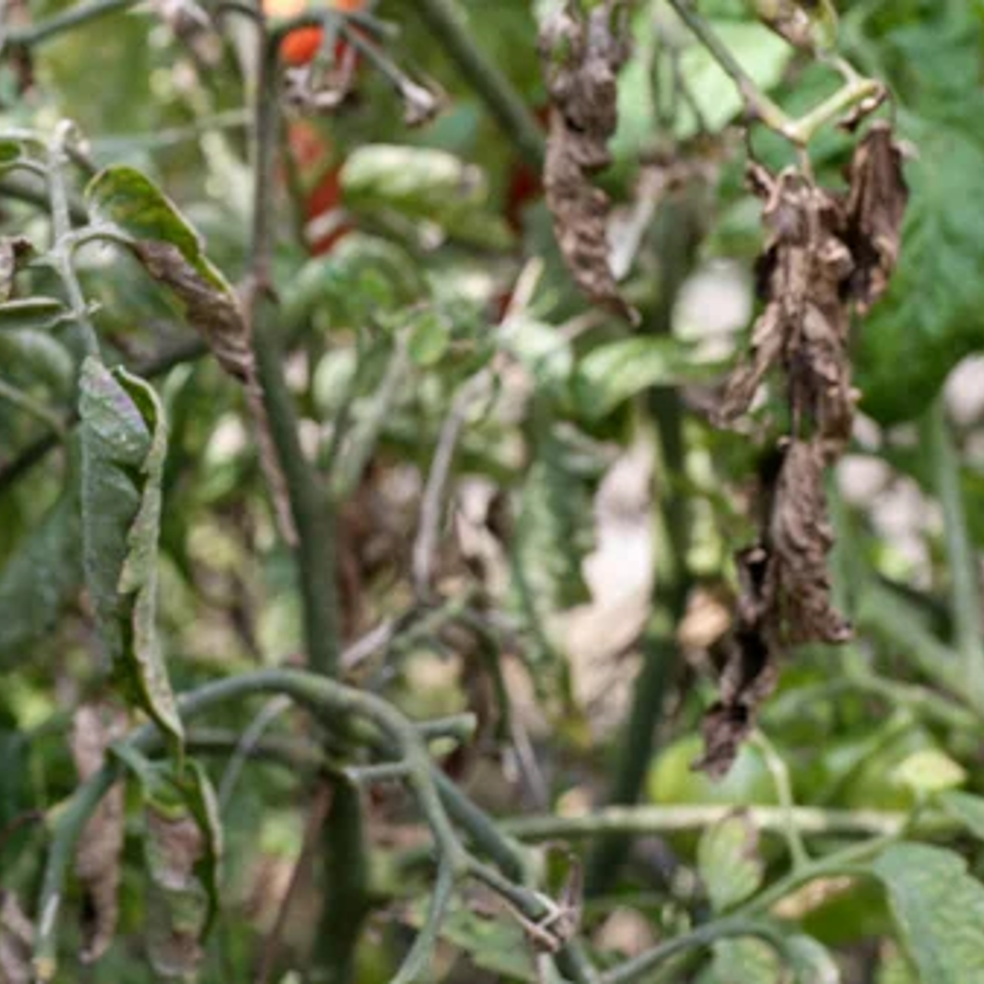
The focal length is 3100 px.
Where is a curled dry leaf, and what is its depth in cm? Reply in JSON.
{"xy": [775, 600], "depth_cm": 101.5}
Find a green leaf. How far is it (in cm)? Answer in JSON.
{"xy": [127, 529], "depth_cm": 87.8}
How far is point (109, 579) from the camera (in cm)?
88.4
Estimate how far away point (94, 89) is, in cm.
148.6
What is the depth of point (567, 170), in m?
1.016
